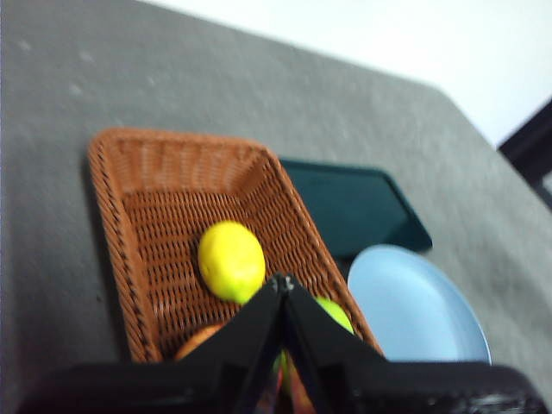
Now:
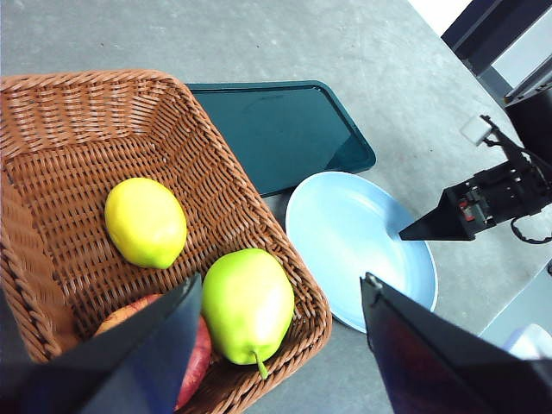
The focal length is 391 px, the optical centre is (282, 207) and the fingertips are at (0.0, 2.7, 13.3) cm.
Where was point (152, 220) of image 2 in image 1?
[240, 258]
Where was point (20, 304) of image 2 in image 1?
[130, 306]
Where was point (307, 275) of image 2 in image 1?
[369, 334]
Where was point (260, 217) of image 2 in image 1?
[329, 274]
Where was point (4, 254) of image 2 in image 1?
[125, 263]
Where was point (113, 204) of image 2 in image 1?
[209, 240]
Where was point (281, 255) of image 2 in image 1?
[345, 310]
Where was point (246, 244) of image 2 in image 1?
[312, 296]
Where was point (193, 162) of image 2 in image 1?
[272, 219]
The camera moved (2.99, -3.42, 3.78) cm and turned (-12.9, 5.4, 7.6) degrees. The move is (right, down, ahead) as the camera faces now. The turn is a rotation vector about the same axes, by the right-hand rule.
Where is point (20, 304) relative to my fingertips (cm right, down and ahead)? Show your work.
In image 1: (130, 306)
Lens distortion: small
With the camera's turn undone = (130, 306) rotated by (12.9, -5.4, -7.6) degrees = (101, 240)
Disparity in x = 101 - 20 = 81 px
Pixels from centre = 101 - 282 = -181 px
Depth = (focal length × move right - pixels from centre × move ahead) / disparity = (391 × 2.99 - (-181) × 3.78) / 81 = (1169.09 - (-684.18)) / 81 = 1853.27 / 81 = 22.9 cm
Right of the camera = (x - centre x) × depth / focal length = (20 - 282) × 22.9 / 391 = -15.3 cm
Down from the camera = (y - centre y) × depth / focal length = (304 - 207) × 22.9 / 391 = 5.7 cm
Offset = (right, down, depth) - fingertips = (-15.3, 5.7, 22.9) - (0.0, 2.7, 13.3) = (-15.3, 3.0, 9.6) cm
Is that point where the fingertips would close? no
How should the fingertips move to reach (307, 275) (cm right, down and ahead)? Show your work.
In image 1: (369, 334)
Lens distortion: small
With the camera's turn undone = (369, 334) rotated by (12.9, -5.4, -7.6) degrees = (338, 231)
Disparity in y = 231 - 275 = -44 px
Pixels from centre = 231 - 207 = 24 px
Depth = (focal length × move down - pixels from centre × move ahead) / disparity = (391 × (-3.42) - 24 × 3.78) / (-44) = (-1337.22 - 90.72) / (-44) = -1427.94 / (-44) = 32.5 cm
Right of the camera = (x - centre x) × depth / focal length = (307 - 282) × 32.5 / 391 = 2.1 cm
Down from the camera = (y - centre y) × depth / focal length = (275 - 207) × 32.5 / 391 = 5.7 cm
Offset = (right, down, depth) - fingertips = (2.1, 5.7, 32.5) - (0.0, 2.7, 13.3) = (2.1, 3.0, 19.2) cm
Is that point where the fingertips would close? no
